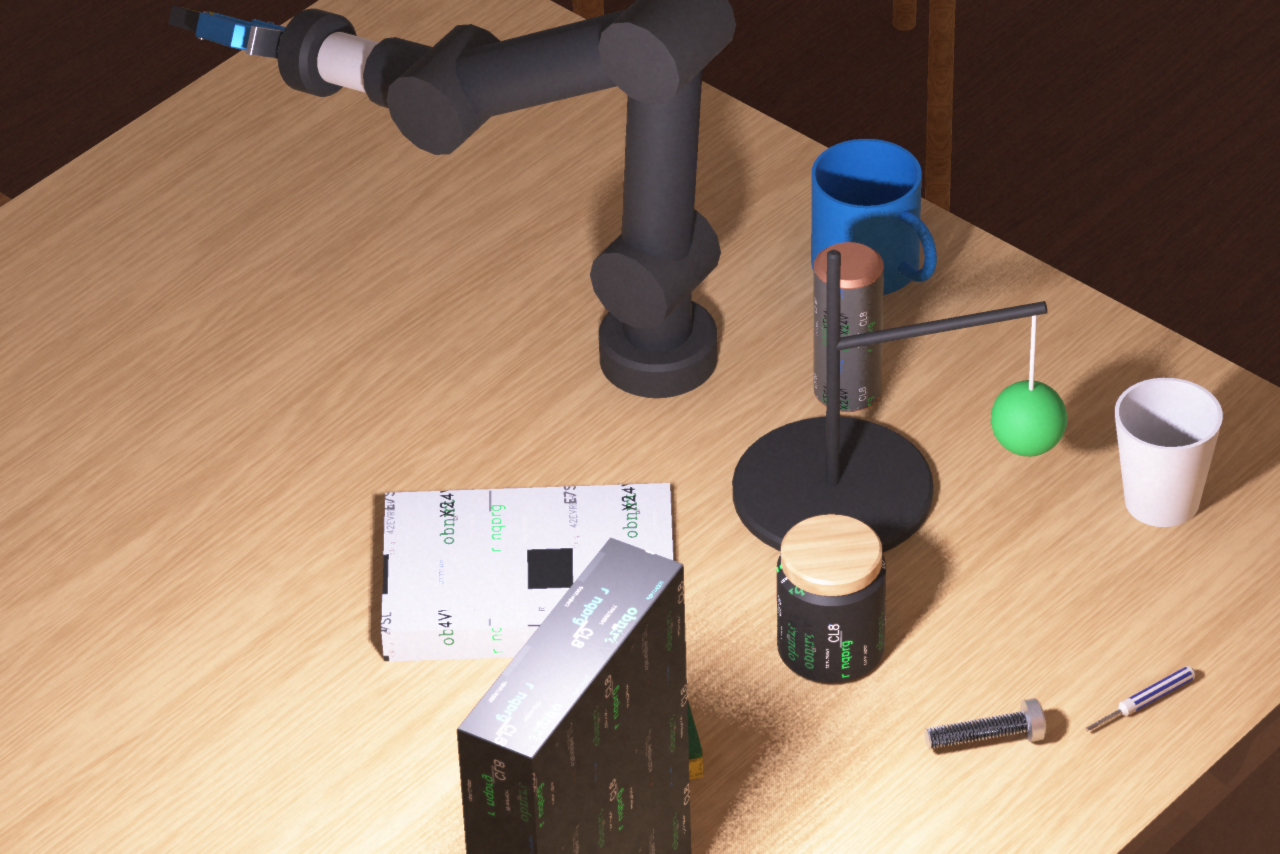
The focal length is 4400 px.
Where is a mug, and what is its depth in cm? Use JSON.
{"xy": [872, 207], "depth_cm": 344.4}
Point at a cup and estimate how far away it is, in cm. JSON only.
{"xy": [1166, 448], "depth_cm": 323.4}
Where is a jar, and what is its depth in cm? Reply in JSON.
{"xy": [831, 599], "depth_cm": 313.0}
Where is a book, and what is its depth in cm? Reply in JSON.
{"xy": [500, 560], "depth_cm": 324.8}
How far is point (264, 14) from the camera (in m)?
5.29
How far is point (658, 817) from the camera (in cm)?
295.8
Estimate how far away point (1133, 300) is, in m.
4.86
